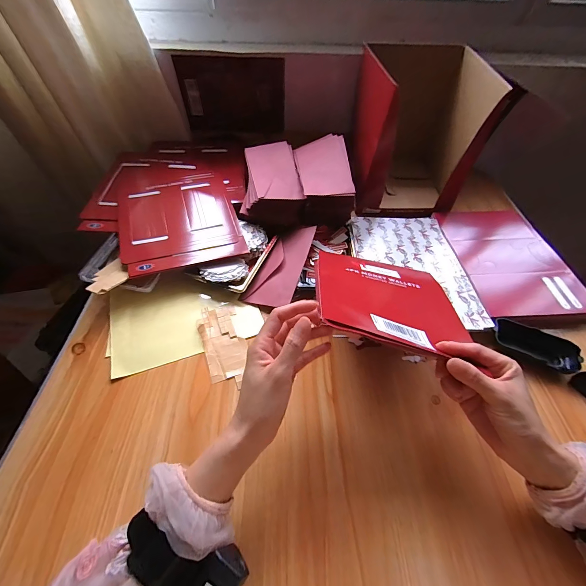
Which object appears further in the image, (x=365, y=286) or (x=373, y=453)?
(x=365, y=286)

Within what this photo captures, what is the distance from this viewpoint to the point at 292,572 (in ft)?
0.955

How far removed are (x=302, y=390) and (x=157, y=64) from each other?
68.3cm

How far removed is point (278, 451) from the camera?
355mm

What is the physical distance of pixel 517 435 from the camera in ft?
0.945

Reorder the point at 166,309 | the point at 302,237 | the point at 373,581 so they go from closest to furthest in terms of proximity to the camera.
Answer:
the point at 373,581
the point at 166,309
the point at 302,237

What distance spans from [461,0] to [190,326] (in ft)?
2.920

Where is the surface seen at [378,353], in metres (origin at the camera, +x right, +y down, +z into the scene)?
(0.126, 0.090, 0.440)

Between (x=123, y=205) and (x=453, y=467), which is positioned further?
(x=123, y=205)

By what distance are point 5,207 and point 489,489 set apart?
1.288 meters

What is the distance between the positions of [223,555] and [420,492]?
216mm

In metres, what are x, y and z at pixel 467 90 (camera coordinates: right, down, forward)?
(0.342, -0.396, 0.583)

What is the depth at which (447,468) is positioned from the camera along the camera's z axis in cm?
34.9

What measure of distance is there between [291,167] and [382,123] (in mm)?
183

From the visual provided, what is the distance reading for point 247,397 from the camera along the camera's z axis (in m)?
0.278

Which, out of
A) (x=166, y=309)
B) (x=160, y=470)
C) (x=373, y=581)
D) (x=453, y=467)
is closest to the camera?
(x=160, y=470)

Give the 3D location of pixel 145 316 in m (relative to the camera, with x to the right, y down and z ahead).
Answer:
(-0.234, 0.037, 0.471)

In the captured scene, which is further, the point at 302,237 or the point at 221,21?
the point at 221,21

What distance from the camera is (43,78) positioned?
1.874 feet

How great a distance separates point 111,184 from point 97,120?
0.186 m

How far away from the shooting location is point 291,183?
1.875 ft

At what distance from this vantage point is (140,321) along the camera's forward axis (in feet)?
1.524

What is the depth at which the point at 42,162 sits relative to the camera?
0.697 metres
